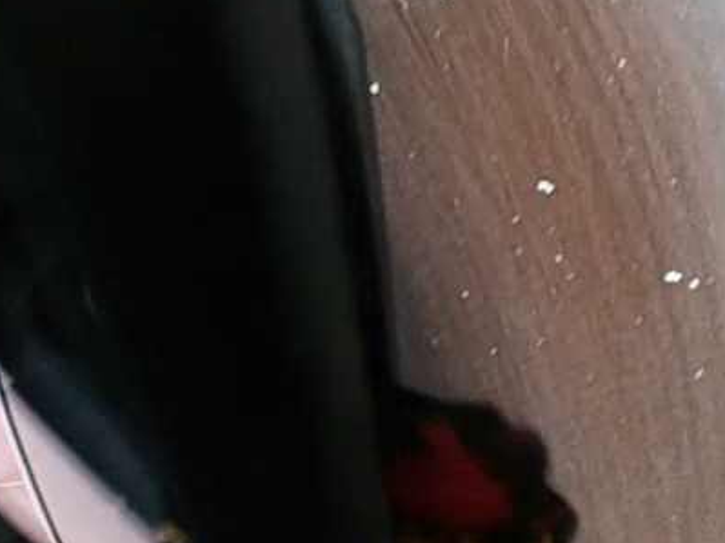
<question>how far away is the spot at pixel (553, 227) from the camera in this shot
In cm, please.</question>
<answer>The camera is 19.6cm from the spot at pixel (553, 227).</answer>
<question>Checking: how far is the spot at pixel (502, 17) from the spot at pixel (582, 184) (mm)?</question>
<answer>Roughly 62mm in a straight line.</answer>
